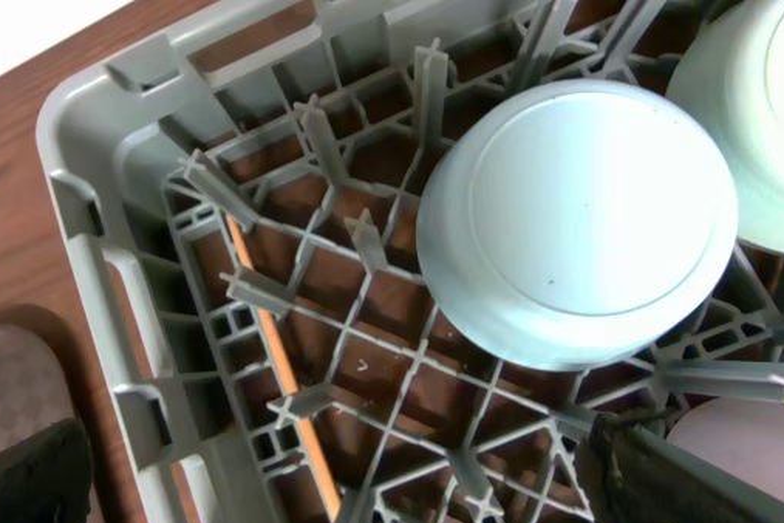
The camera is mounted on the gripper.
Figure out the distance from the fingertips to the wooden stick. (in cm) Tell me briefly. -> Close to 16.3 centimeters.
Fingertips: closer than 9 centimeters to the mint-green bowl near column 781, row 126? (yes/no) -> No.
What left-right and up-down translation of the end effector aligns it with the upturned light-blue bowl near column 577, row 225, leaving depth alone? (in cm) Reply in plain English. -> Needs 8.7 centimeters to the right and 1.5 centimeters up to point at the upturned light-blue bowl near column 577, row 225.
find the forward offset of the upturned light-blue bowl near column 577, row 225 from the fingertips along the gripper's axis
(in cm) Answer in a sentence. -> It's 9.5 centimeters.
